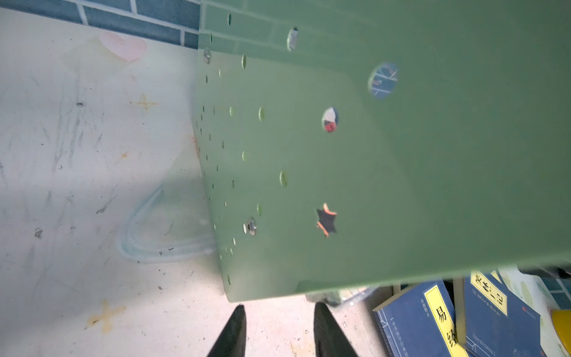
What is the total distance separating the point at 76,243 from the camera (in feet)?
0.548

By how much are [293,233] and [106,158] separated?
0.236 meters

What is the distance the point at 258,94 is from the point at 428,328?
32.9 cm

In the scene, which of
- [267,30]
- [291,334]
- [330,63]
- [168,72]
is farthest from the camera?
[168,72]

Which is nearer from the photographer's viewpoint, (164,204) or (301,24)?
(301,24)

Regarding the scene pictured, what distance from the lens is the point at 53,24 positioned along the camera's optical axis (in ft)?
0.848

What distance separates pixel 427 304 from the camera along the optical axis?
10.49 inches

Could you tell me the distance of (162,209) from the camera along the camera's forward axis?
20.9cm

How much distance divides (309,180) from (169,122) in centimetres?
25.7

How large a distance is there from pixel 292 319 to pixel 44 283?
0.216 m

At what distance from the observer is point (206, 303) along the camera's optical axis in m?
0.185

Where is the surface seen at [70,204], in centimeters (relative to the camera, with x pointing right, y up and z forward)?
(-19.6, -2.2, 17.9)

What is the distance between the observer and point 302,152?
0.223 ft

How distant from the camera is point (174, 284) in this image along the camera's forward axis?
182mm

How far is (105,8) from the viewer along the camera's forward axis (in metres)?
0.294

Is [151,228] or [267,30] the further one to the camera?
[151,228]

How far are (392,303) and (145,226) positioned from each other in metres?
0.293

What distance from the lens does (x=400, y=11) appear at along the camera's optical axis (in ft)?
0.134

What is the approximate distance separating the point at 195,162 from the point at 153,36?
23.2 cm

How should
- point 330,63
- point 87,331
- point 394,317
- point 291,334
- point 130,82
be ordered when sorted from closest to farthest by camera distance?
point 330,63 → point 87,331 → point 291,334 → point 394,317 → point 130,82

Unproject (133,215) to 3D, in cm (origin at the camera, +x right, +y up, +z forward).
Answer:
(-15.0, -3.5, 19.5)

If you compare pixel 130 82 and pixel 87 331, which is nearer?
pixel 87 331

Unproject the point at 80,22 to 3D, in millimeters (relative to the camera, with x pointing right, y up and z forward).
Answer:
(-287, 203, 294)
